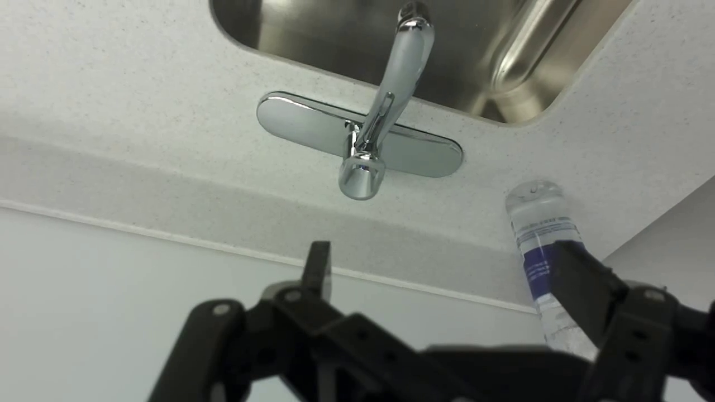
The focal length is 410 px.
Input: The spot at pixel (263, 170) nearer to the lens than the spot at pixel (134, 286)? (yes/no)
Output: no
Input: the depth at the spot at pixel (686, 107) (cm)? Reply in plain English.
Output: From where the picture was taken, the spot at pixel (686, 107) is about 45.4 cm away.
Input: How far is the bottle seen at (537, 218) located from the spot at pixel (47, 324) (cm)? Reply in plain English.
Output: In the real scene, the bottle seen at (537, 218) and the spot at pixel (47, 324) are separated by 56.3 cm, point to point.
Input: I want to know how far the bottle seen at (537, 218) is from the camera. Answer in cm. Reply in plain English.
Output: In this image, the depth of the bottle seen at (537, 218) is roughly 53.2 cm.
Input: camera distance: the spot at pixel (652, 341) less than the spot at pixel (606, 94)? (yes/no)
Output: yes
